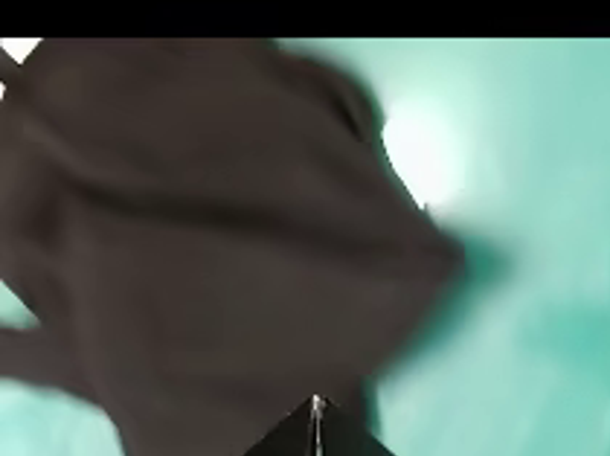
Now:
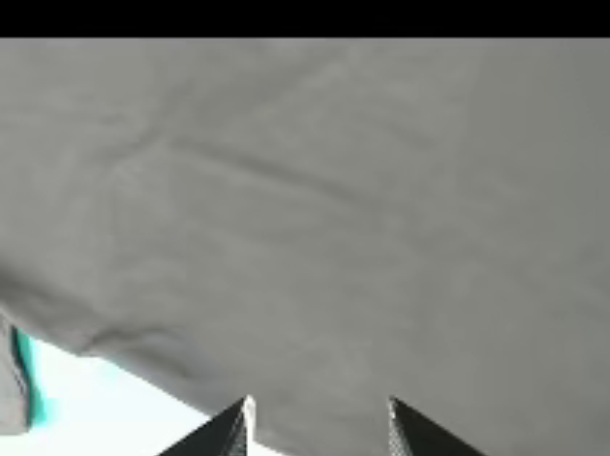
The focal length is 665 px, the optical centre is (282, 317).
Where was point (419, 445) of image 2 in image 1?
on the gripper
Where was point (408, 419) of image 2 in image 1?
on the gripper
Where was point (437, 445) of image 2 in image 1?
on the gripper
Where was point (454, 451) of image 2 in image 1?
on the gripper
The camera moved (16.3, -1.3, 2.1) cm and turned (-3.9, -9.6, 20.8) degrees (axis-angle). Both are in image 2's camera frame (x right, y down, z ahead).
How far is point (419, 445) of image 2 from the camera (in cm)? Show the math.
In image 1: it moves with the camera, so can't triangulate
Estimated depth: about 14.1 cm
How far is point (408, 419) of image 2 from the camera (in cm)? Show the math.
In image 1: it moves with the camera, so can't triangulate
Estimated depth: about 15.4 cm
